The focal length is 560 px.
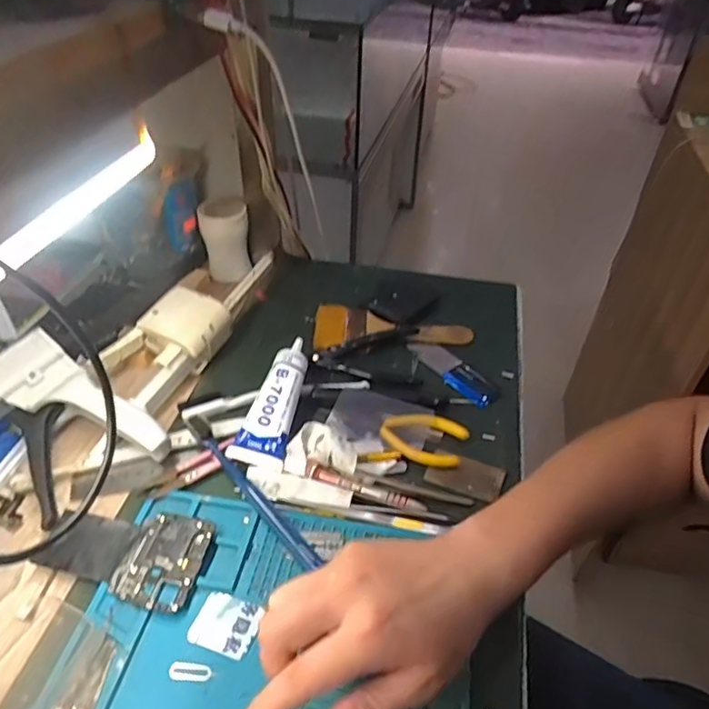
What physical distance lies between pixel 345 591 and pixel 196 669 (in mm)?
123

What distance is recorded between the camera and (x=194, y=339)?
1.653 feet

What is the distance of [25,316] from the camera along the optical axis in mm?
588

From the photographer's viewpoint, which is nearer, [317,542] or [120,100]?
[120,100]

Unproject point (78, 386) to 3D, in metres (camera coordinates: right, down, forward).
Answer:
(-0.222, 0.027, 0.448)

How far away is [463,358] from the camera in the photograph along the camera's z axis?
0.56 metres

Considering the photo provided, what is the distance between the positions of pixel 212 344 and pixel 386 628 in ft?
1.06

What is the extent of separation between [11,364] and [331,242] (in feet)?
3.02

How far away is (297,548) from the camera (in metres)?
0.38

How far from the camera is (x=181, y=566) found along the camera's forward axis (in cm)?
37.5

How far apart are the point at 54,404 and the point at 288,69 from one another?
88.1 centimetres

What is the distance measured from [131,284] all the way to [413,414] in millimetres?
353

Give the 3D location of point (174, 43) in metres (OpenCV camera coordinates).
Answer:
(-0.122, -0.211, 0.389)

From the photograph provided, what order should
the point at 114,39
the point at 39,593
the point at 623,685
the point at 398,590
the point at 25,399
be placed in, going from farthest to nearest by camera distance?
the point at 623,685 → the point at 25,399 → the point at 39,593 → the point at 114,39 → the point at 398,590

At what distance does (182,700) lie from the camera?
0.32 metres

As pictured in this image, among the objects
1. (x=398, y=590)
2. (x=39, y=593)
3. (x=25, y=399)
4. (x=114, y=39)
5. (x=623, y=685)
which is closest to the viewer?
(x=398, y=590)

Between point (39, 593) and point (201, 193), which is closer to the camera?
point (39, 593)

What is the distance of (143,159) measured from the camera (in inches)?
14.47

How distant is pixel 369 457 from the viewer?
45.3 centimetres

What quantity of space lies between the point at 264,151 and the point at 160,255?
6.75 inches

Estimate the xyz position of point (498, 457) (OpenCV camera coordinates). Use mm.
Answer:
(121, 87, 461)

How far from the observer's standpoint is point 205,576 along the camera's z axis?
37.3 cm

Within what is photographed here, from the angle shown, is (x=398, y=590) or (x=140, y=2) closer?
(x=398, y=590)
